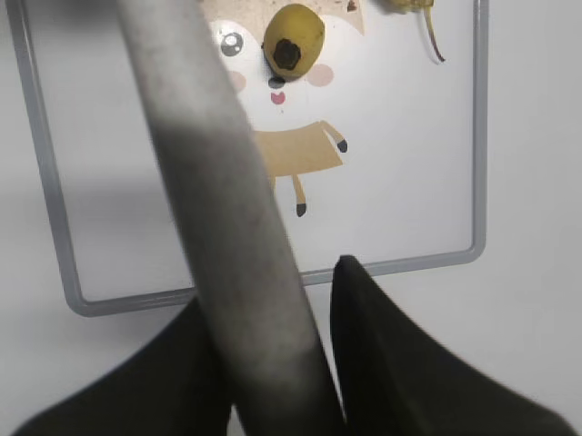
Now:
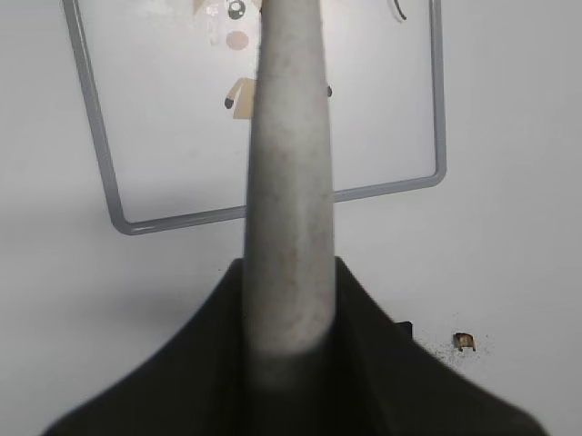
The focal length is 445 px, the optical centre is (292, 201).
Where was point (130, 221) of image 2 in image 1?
[90, 300]
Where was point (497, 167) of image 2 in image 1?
[547, 240]
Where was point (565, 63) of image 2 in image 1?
out of view
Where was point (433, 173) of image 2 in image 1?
[468, 246]
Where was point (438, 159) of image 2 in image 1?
[477, 230]
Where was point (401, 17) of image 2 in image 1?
[438, 59]
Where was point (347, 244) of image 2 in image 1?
hidden
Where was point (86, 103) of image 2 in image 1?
[37, 155]
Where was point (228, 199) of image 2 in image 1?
hidden
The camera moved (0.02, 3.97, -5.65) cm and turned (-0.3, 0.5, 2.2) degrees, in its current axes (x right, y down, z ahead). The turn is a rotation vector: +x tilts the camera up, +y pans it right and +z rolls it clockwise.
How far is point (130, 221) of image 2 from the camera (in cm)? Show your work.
Same point in image 1: (90, 300)
Lens distortion: small
Without the rotation = (90, 300) rotated by (0.3, -0.5, -2.2) degrees = (89, 306)
Shift in y = 306 - 221 = 85 px
Pixels from centre = 306 - 201 = 105 px
Depth = (focal length · move down - pixels from centre · move ahead) / shift = (445 · 3.97 - 105 · (-5.65)) / 85 = (1766.65 - (-593.25)) / 85 = 2359.9 / 85 = 27.8 cm
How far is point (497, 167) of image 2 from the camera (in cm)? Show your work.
Same point in image 1: (547, 240)
Lens distortion: small
Without the rotation = (547, 240) rotated by (0.3, -0.5, -2.2) degrees = (543, 228)
Shift in y = 228 - 167 = 61 px
Pixels from centre = 228 - 201 = 27 px
Depth = (focal length · move down - pixels from centre · move ahead) / shift = (445 · 3.97 - 27 · (-5.65)) / 61 = (1766.65 - (-152.55)) / 61 = 1919.2 / 61 = 31.5 cm
